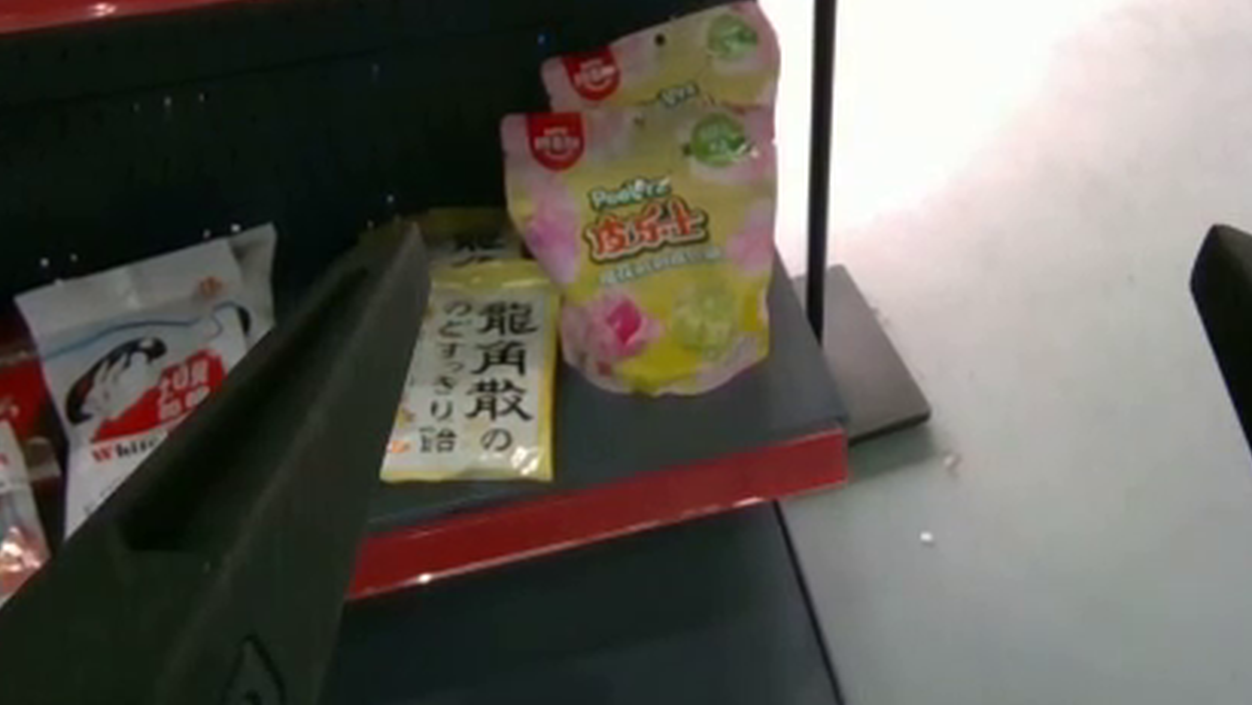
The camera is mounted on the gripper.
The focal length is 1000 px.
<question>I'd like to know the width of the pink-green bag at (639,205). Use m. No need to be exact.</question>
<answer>Maybe 0.15 meters.</answer>
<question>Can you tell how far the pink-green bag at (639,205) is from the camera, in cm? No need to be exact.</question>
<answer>About 64 centimeters.</answer>
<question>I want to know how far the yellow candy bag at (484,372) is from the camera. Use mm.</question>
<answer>About 715 millimeters from the camera.</answer>
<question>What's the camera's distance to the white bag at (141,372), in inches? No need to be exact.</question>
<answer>That's 27 inches.</answer>
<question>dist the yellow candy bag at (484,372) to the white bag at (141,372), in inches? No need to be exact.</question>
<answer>About 9 inches, straight-line.</answer>
